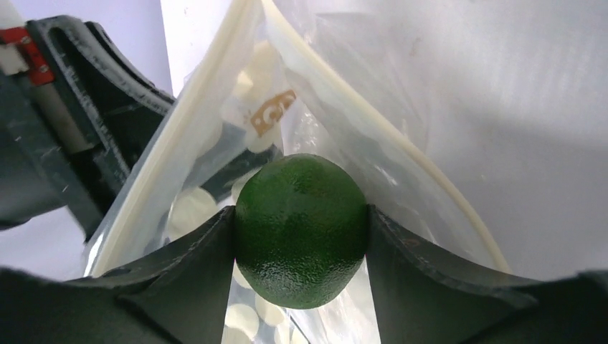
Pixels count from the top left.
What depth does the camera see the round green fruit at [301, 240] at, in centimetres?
11.7 cm, roughly.

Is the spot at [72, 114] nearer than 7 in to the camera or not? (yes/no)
yes

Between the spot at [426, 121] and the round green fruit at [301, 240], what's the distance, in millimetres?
Close to 66 mm.

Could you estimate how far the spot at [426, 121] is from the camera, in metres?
Depth: 0.119 m.

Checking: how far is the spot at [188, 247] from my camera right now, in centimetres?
That's 9.3 cm.

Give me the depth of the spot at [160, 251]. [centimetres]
It's 8.9 cm away.

